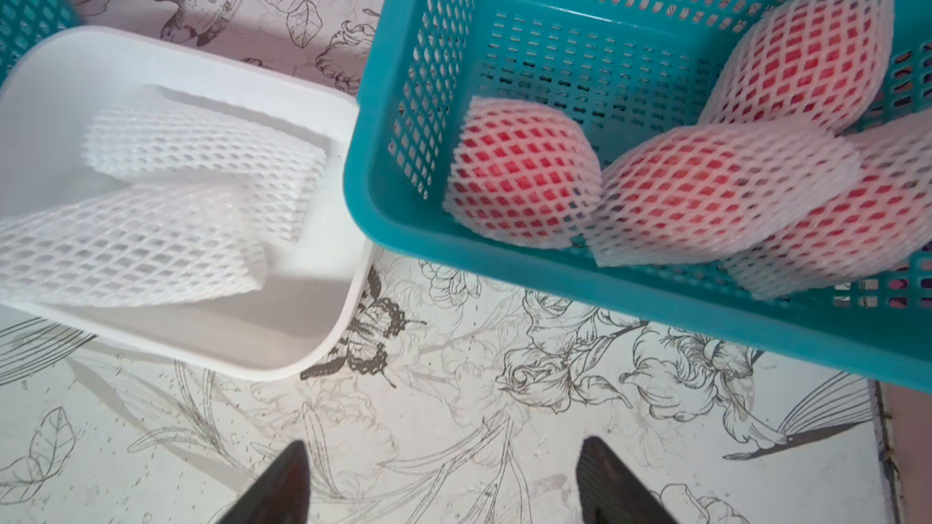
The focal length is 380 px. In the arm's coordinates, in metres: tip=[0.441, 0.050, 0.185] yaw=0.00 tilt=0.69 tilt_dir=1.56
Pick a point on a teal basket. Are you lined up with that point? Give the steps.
Teal basket: pixel (594, 17)
Going straight down, the gripper lands at: (443, 385)
Offset right in the picture ~ 0.120 m
Offset up in the picture ~ 0.267 m
Picture right, in the arm's axes = (cos(yaw), sin(yaw)) = (cos(0.00), sin(0.00)) = (1.000, 0.000)
Picture up, in the arm's axes = (-sin(yaw), cos(yaw)) = (0.000, 1.000)
Move = offset right * picture right + offset up * picture up = 0.120 * (1.000, 0.000) + 0.267 * (0.000, 1.000) = (0.120, 0.267) m
Target = tip + move = (0.441, 0.050) + (0.120, 0.267) = (0.561, 0.317) m
Distance to move = sqrt(0.120**2 + 0.267**2) = 0.293 m
Lined up (within 0.02 m)? 0.293 >= 0.02, so no
